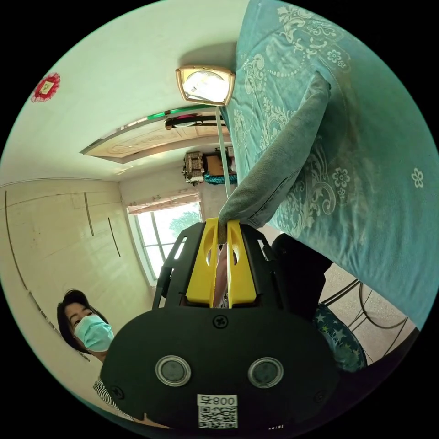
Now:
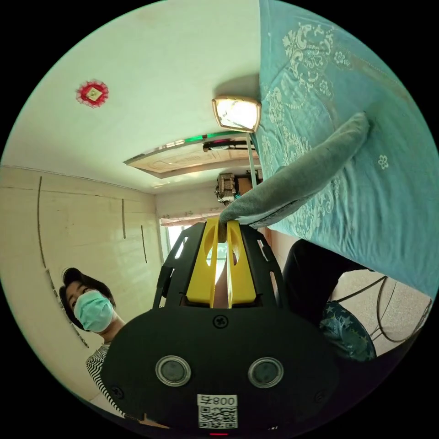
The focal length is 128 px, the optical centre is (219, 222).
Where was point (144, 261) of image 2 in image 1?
[117, 255]
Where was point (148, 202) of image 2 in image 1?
[112, 191]
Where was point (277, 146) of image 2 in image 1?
[254, 121]
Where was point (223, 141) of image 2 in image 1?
[188, 117]
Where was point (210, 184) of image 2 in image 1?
[176, 164]
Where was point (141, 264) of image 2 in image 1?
[115, 258]
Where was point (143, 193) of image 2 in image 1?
[106, 182]
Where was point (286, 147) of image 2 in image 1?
[267, 123]
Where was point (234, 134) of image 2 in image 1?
[201, 109]
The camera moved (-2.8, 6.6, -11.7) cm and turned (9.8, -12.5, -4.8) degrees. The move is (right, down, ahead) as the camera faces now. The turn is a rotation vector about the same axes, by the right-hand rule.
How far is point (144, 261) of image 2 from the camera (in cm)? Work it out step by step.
Match in image 1: (117, 255)
Lens distortion: too large to triangulate
Depth by eye ~ 322.8 cm
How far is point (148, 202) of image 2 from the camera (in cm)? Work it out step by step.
Match in image 1: (112, 191)
Lens distortion: too large to triangulate
Depth by eye ~ 365.5 cm
